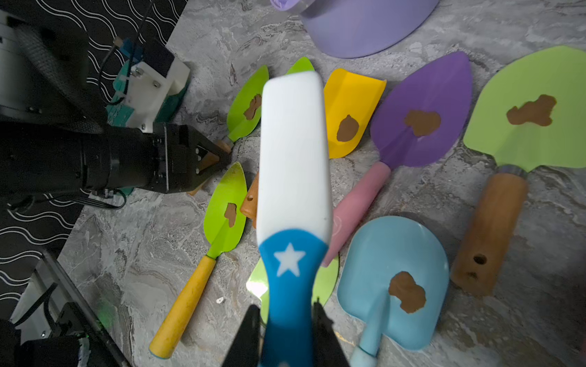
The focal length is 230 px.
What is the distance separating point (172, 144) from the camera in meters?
0.226

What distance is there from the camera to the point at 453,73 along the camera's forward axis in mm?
212

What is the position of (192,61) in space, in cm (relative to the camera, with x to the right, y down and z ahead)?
(-20.4, -23.0, 46.8)

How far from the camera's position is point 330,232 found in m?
0.085

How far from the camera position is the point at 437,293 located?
0.552 feet

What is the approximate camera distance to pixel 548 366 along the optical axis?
5.71 inches

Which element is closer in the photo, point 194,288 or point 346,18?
point 346,18

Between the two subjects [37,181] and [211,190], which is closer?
[37,181]

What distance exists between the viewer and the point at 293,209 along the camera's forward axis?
0.088 m

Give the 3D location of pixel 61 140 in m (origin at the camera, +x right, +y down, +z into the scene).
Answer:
(-0.179, -0.031, 0.173)

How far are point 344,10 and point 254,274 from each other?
9.86 inches

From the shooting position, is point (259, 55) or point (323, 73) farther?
point (259, 55)

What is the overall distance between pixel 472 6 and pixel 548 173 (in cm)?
17.5

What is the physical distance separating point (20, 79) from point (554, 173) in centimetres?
36.1

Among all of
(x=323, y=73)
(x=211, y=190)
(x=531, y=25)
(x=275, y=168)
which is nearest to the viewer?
(x=275, y=168)

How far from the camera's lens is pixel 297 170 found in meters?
0.094

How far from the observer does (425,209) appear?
20.1cm

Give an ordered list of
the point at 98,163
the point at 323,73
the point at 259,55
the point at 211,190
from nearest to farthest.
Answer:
1. the point at 98,163
2. the point at 323,73
3. the point at 211,190
4. the point at 259,55

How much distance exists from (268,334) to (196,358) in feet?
0.793

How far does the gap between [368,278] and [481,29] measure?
0.246 metres

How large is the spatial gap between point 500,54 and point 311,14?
0.576 feet

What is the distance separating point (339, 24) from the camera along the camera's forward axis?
0.233 meters

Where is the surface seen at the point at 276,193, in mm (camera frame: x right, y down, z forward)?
(-7, 4, 91)
